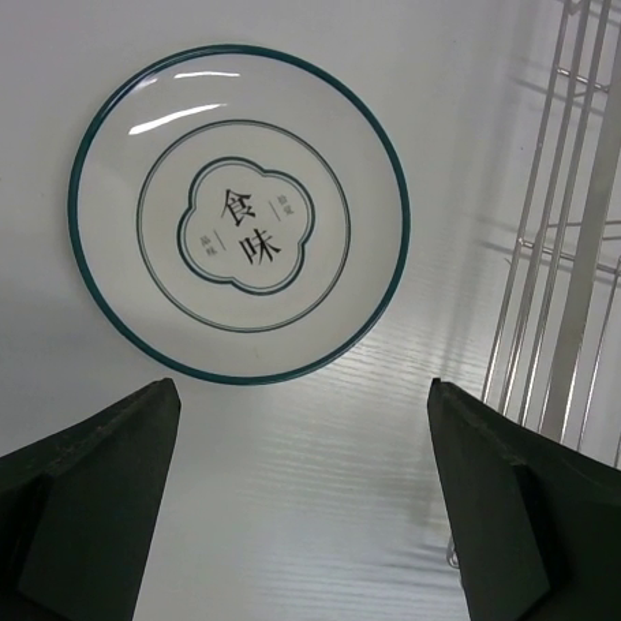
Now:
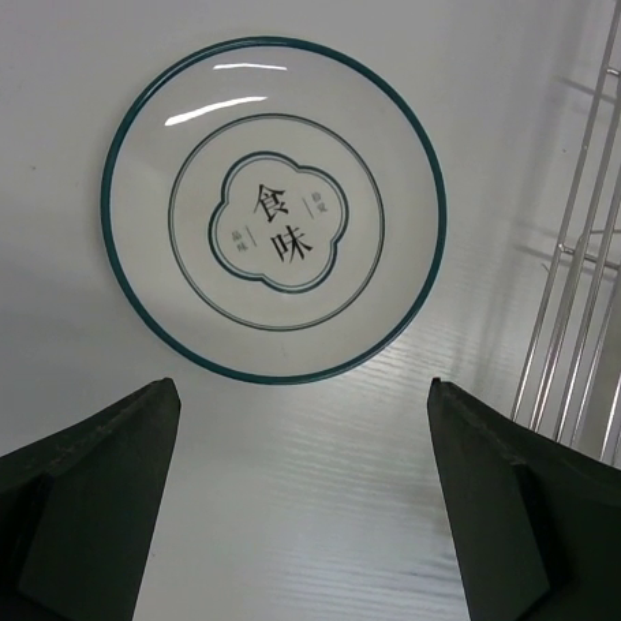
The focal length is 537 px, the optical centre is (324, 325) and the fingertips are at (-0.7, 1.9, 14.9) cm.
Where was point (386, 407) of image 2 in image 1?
[359, 403]
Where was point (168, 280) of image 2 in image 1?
[138, 286]
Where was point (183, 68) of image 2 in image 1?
[145, 78]
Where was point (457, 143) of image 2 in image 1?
[418, 144]
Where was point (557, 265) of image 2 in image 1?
[518, 259]
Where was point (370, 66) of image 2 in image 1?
[328, 69]
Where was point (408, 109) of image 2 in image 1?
[368, 111]
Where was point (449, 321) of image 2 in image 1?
[416, 316]
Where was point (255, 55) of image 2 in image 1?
[215, 63]
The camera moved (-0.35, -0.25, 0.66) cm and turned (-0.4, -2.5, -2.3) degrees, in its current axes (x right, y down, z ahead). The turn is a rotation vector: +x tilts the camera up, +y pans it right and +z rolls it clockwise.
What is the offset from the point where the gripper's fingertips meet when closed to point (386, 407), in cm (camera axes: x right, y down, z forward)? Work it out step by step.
In image 1: (359, 403)
Lens distortion: small
Without the rotation = (359, 403) rotated by (0.4, 2.5, 2.3) degrees = (379, 401)
Disparity in x = 379 - 386 = -7 px, too small to triangulate
Estimated depth ~ 31.0 cm
Right of the camera = (x - centre x) * depth / focal length = (386 - 324) * 31.0 / 537 = 3.6 cm
Down from the camera = (y - centre y) * depth / focal length = (407 - 325) * 31.0 / 537 = 4.7 cm
Offset = (right, down, depth) - fingertips = (3.6, 4.7, 31.0) - (-0.7, 1.9, 14.9) = (4.3, 2.8, 16.1) cm
Is that point where the fingertips would close? no
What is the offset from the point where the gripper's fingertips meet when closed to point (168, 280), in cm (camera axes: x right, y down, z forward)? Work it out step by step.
In image 1: (138, 286)
Lens distortion: small
Without the rotation = (138, 286) rotated by (0.4, 2.5, 2.3) degrees = (166, 276)
Disparity in y = 276 - 280 = -4 px, too small to triangulate
Estimated depth ~ 28.3 cm
Right of the camera = (x - centre x) * depth / focal length = (168 - 324) * 28.3 / 537 = -8.2 cm
Down from the camera = (y - centre y) * depth / focal length = (280 - 325) * 28.3 / 537 = -2.4 cm
Offset = (right, down, depth) - fingertips = (-8.2, -2.4, 28.3) - (-0.7, 1.9, 14.9) = (-7.5, -4.3, 13.4) cm
Is that point where the fingertips would close? no
